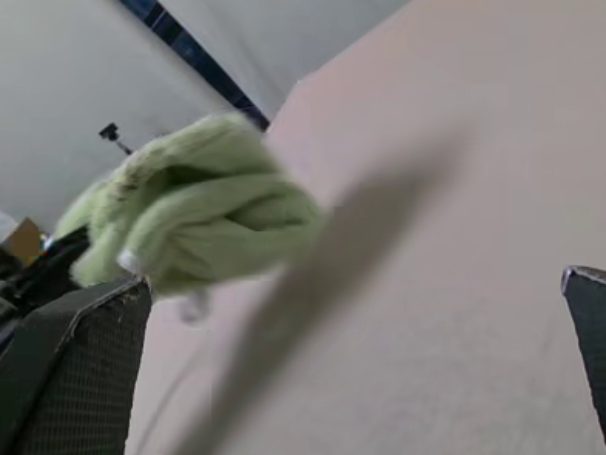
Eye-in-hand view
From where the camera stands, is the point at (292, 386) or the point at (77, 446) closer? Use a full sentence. Of the point at (292, 386) and the point at (77, 446), the one in front from the camera's view is the point at (77, 446).
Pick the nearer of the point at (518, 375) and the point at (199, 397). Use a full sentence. Checking the point at (518, 375) against the point at (199, 397), the one with less depth is the point at (518, 375).
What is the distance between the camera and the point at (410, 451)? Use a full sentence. The point at (410, 451) is at a depth of 229 millimetres.
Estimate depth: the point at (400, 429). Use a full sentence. The distance between the lens and the point at (400, 429) is 242 millimetres.
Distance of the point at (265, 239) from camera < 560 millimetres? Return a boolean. True
